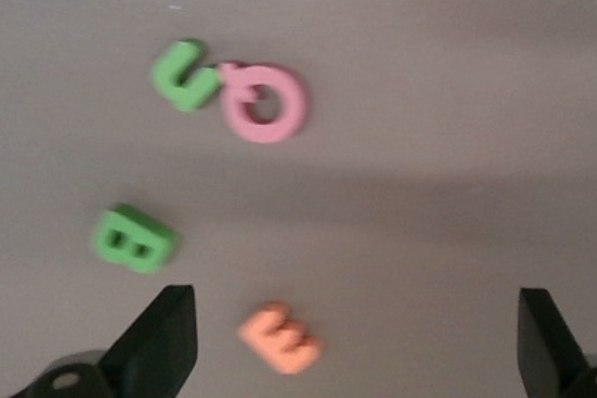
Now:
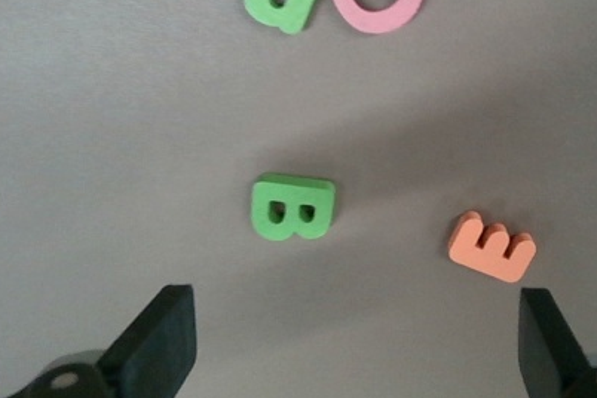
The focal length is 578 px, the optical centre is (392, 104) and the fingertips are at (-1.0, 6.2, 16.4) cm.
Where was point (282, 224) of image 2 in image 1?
[117, 251]
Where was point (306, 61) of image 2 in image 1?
[187, 135]
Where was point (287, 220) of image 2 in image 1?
[122, 250]
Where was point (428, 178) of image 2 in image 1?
[252, 264]
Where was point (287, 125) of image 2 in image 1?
[153, 175]
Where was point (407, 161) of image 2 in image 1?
[240, 244]
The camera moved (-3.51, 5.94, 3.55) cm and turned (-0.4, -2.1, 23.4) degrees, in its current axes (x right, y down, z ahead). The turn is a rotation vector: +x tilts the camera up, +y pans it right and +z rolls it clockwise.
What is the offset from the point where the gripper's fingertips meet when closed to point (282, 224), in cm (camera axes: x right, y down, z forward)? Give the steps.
Same point in image 1: (117, 251)
Lens distortion: small
Corrected for the turn = (117, 251) rotated by (0.4, 2.1, -23.4) degrees = (221, 336)
Parallax in y = 336 − 224 = 112 px
Pixels from centre = 336 − 104 = 232 px
Depth = (focal length × move down − pixels from centre × move ahead) / parallax = (578 × 5.94 − 232 × 3.55) / 112 = (3433.32 − 823.6) / 112 = 2609.72 / 112 = 23.3 cm
Right of the camera = (x − centre x) × depth / focal length = (282 − 392) × 23.3 / 578 = -4.4 cm
Down from the camera = (y − centre y) × depth / focal length = (224 − 104) × 23.3 / 578 = 4.8 cm
Offset = (right, down, depth) − fingertips = (-4.4, 4.8, 23.3) − (-1.0, 6.2, 16.4) = (-3.4, -1.4, 6.9) cm
Would the fingertips close on that exact spot? no
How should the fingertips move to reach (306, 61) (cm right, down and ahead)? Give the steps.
Same point in image 1: (187, 135)
Lens distortion: small
Corrected for the turn = (187, 135) rotated by (0.4, 2.1, -23.4) degrees = (238, 204)
Parallax in y = 204 − 61 = 143 px
Pixels from centre = 204 − 104 = 100 px
Depth = (focal length × move down − pixels from centre × move ahead) / parallax = (578 × 5.94 − 100 × 3.55) / 143 = (3433.32 − 355) / 143 = 3078.32 / 143 = 21.5 cm
Right of the camera = (x − centre x) × depth / focal length = (306 − 392) × 21.5 / 578 = -3.2 cm
Down from the camera = (y − centre y) × depth / focal length = (61 − 104) × 21.5 / 578 = -1.6 cm
Offset = (right, down, depth) − fingertips = (-3.2, -1.6, 21.5) − (-1.0, 6.2, 16.4) = (-2.2, -7.8, 5.1) cm
Would the fingertips close on that exact spot? no
